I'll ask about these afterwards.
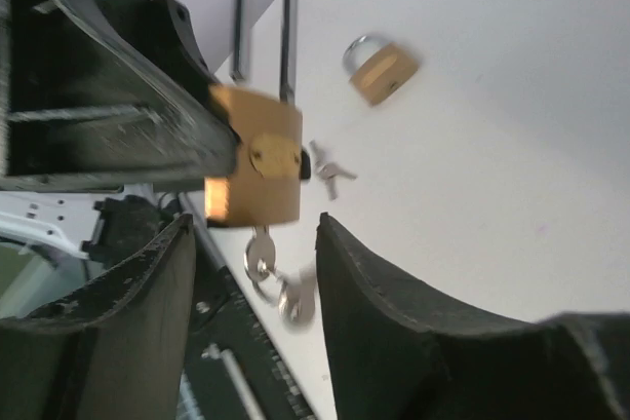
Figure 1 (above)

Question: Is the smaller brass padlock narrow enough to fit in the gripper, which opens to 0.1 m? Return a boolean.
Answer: true

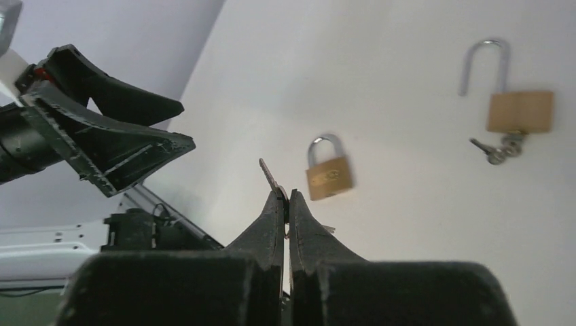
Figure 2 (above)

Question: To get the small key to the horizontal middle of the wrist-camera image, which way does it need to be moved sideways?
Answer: left

